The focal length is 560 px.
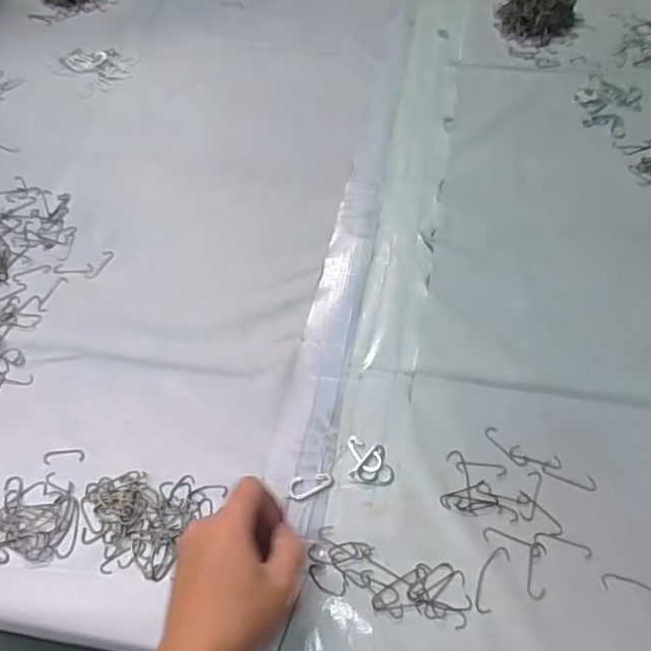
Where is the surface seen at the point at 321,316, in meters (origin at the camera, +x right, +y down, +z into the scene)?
(-0.004, -0.007, 0.548)

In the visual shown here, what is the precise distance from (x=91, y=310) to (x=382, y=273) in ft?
0.974

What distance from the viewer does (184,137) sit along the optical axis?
0.731 metres

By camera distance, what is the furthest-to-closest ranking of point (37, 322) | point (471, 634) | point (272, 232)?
point (272, 232)
point (37, 322)
point (471, 634)

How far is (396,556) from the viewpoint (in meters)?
0.410

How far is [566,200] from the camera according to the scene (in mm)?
633

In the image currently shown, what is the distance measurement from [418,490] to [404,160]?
410 millimetres

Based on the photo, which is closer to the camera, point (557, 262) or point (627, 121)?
point (557, 262)

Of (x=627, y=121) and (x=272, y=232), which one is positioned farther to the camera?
(x=627, y=121)

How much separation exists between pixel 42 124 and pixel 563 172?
25.80 inches

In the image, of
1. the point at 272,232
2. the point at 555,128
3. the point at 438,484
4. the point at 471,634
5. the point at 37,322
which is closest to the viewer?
the point at 471,634

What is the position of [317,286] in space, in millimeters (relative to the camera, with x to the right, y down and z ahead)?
(-8, -37, 570)

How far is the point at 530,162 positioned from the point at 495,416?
340mm

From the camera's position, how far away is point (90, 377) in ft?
1.692

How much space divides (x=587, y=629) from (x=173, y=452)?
1.127ft

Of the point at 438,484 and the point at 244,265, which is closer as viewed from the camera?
the point at 438,484

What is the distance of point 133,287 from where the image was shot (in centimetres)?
58.3

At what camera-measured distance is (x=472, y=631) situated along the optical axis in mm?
377

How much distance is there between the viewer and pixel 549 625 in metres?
0.380

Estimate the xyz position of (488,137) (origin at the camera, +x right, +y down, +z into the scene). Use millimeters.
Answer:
(195, -222, 702)

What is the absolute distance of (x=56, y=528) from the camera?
0.431 meters

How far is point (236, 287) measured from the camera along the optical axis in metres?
0.579

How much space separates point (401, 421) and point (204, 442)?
17.1 cm
